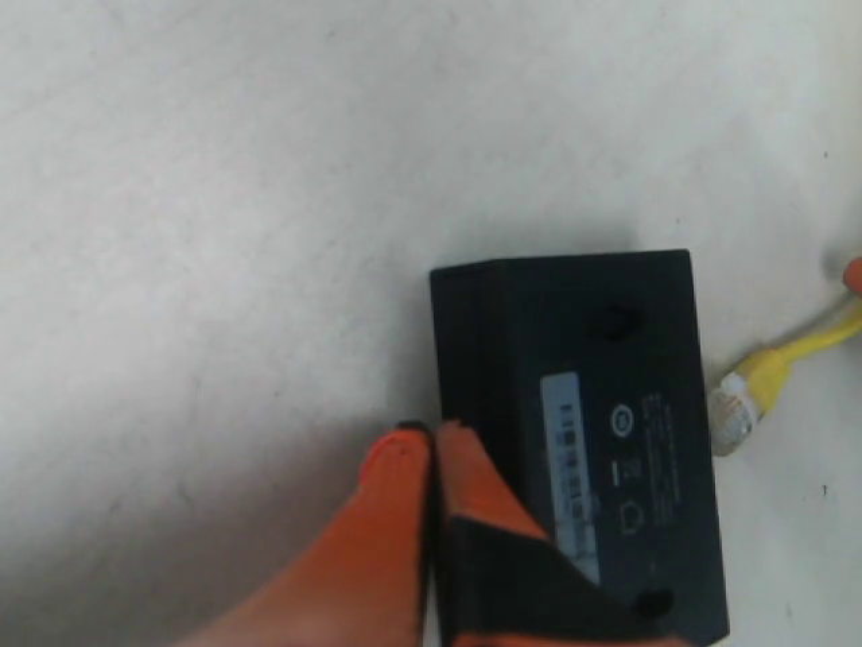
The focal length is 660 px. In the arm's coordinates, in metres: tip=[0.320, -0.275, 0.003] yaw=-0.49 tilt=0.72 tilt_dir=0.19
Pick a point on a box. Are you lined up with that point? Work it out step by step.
Box: at (591, 349)
Going straight down, the gripper lands at: (419, 465)
Offset right in the picture ≈ 0.020 m
Offset up in the picture ≈ 0.021 m
Picture right, in the arm's axes = (cos(yaw), sin(yaw)) = (cos(-0.49), sin(-0.49)) = (0.882, -0.471)
Picture up, in the arm's axes = (-sin(yaw), cos(yaw)) = (0.471, 0.882)
Move = offset right × picture right + offset up × picture up = 0.020 × (0.882, -0.471) + 0.021 × (0.471, 0.882) = (0.028, 0.009) m
New position = tip + move = (0.320, -0.275) + (0.028, 0.009) = (0.348, -0.266) m
Length of the move = √(0.028² + 0.009²) = 0.029 m
Lined up (within 0.02 m)? 0.029 ≥ 0.02, so no
